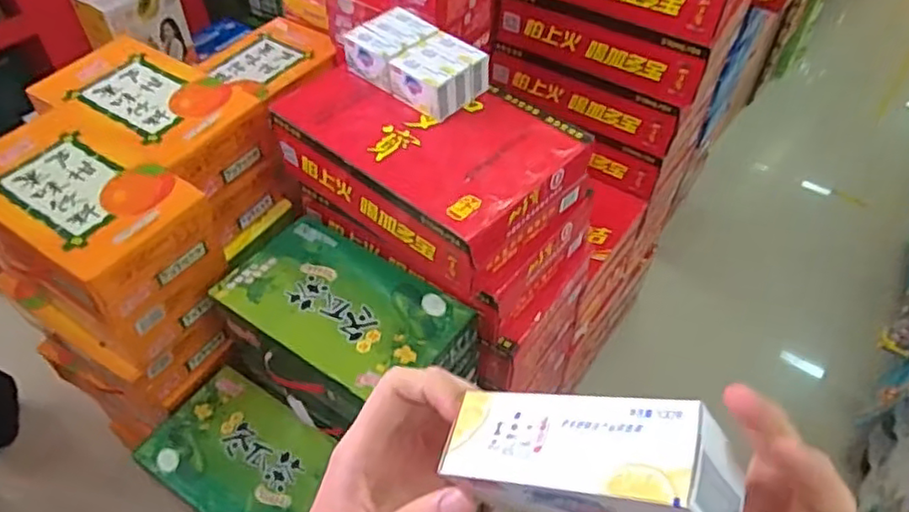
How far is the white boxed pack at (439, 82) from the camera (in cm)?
95.0
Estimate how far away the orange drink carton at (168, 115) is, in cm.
112.5
